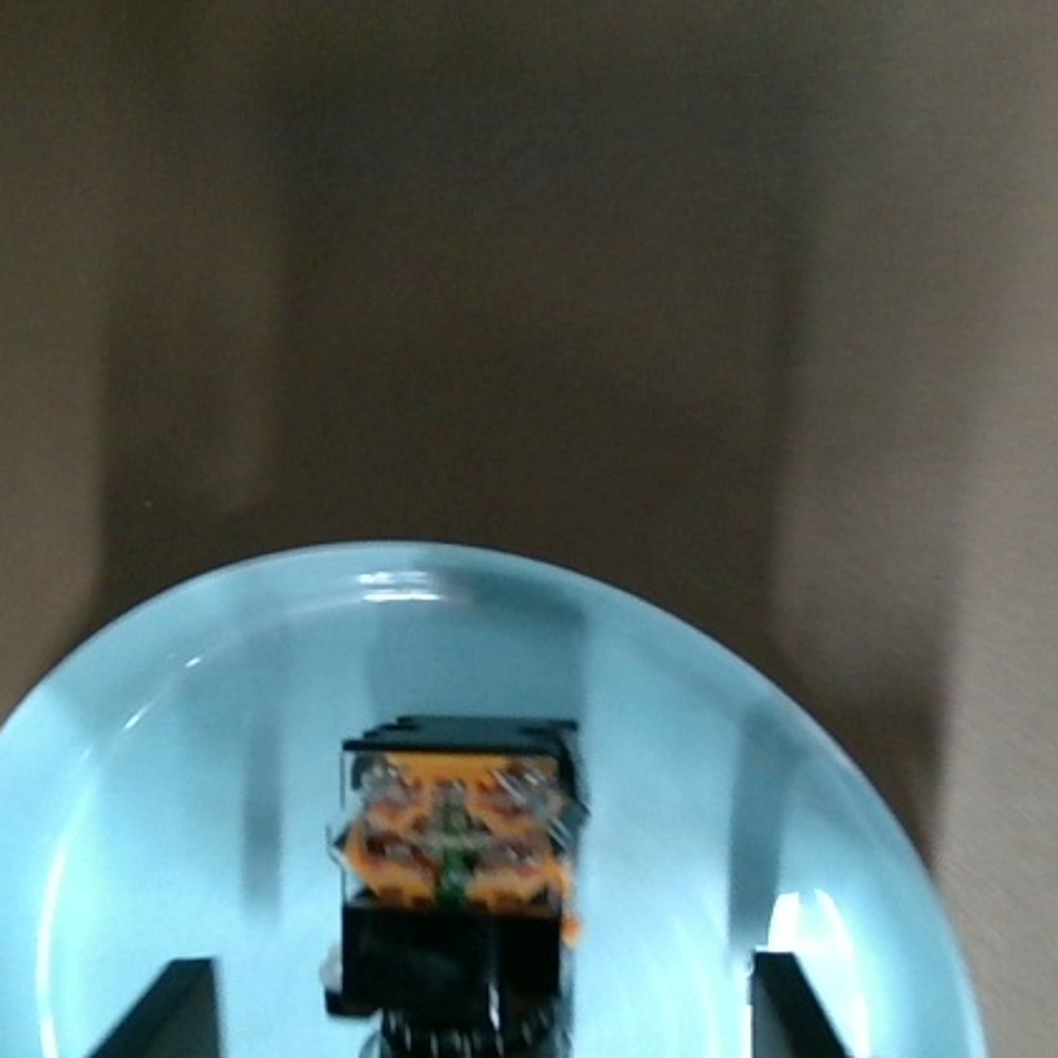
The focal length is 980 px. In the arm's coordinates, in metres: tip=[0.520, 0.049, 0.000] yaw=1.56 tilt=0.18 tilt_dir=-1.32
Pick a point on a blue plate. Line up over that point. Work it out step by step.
Blue plate: pixel (142, 817)
Where the gripper would land: (488, 984)
Offset right in the image ~ -0.068 m
Offset up in the image ~ 0.023 m
Image right, in the arm's axes = (cos(yaw), sin(yaw)) = (cos(1.56), sin(1.56)) = (0.011, 1.000)
Image up, in the arm's axes = (-sin(yaw), cos(yaw)) = (-1.000, 0.011)
Move = offset right * image right + offset up * image up = -0.068 * (0.011, 1.000) + 0.023 * (-1.000, 0.011) = (-0.024, -0.068) m
Target = tip + move = (0.520, 0.049) + (-0.024, -0.068) = (0.496, -0.019) m
Distance to move = sqrt((-0.024)**2 + (-0.068)**2) = 0.072 m
Lined up before the move (within 0.02 m)? 0.072 >= 0.02, so no
